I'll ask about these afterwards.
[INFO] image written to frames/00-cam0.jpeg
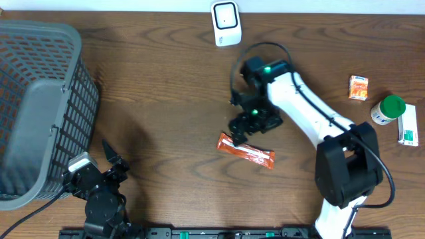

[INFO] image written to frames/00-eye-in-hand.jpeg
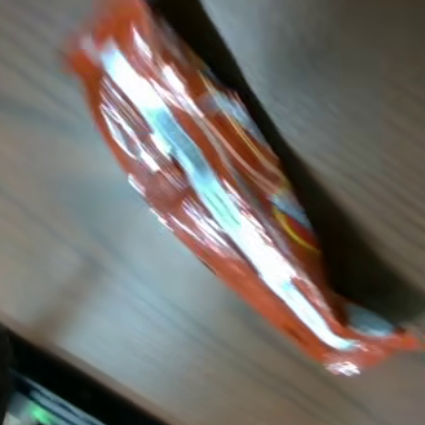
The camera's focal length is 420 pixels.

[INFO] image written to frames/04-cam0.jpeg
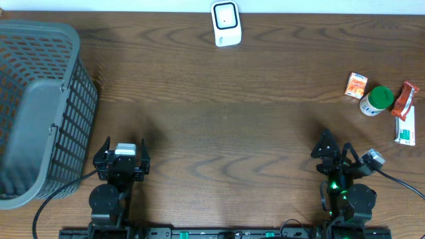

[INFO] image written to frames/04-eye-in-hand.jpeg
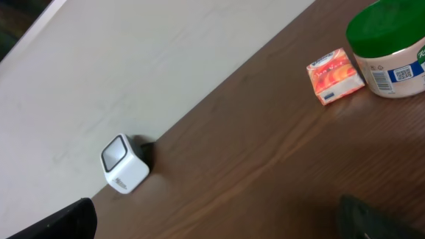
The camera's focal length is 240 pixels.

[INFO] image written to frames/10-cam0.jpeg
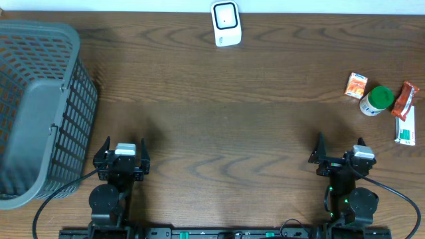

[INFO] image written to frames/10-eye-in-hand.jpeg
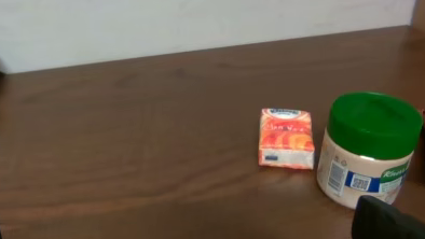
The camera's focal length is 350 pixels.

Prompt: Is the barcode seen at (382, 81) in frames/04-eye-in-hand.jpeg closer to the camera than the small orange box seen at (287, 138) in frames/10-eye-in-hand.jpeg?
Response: yes

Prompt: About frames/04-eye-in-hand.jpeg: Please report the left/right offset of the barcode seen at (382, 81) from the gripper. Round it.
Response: right: 17 cm

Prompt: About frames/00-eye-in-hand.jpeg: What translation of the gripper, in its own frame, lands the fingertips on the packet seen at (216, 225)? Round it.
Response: right: 0 cm / up: 0 cm / forward: 6 cm

